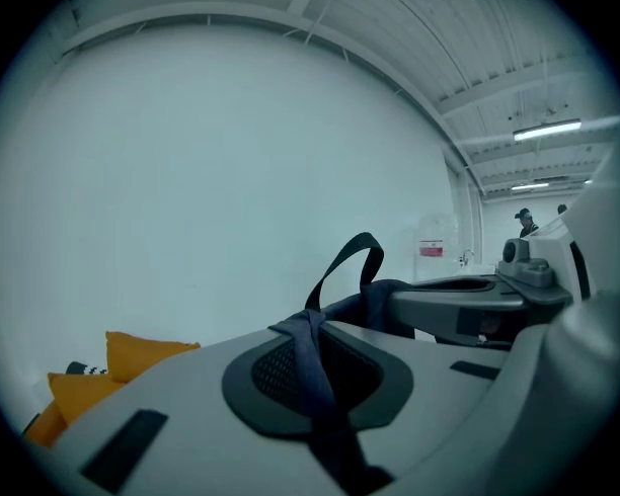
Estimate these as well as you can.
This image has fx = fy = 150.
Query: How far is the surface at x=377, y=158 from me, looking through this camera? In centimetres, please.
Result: 85.3 centimetres.
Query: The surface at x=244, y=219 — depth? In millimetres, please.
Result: 527 millimetres.
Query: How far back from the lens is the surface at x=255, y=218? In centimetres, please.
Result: 54.5 centimetres.
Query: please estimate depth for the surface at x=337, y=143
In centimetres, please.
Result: 72.1 centimetres.
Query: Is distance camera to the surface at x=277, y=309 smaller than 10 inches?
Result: No.
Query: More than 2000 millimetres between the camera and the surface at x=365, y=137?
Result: No.
